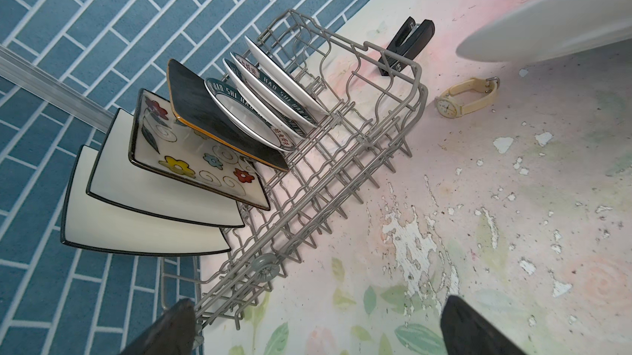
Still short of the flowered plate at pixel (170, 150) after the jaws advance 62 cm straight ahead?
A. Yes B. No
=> B
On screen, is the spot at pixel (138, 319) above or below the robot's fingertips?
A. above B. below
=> B
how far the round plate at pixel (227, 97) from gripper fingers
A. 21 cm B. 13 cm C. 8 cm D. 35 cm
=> D
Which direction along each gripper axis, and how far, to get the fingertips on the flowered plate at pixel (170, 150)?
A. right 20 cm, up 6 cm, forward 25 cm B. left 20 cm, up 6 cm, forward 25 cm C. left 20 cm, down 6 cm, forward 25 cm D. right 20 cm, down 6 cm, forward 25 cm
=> C
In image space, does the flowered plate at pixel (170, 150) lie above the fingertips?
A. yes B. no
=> A
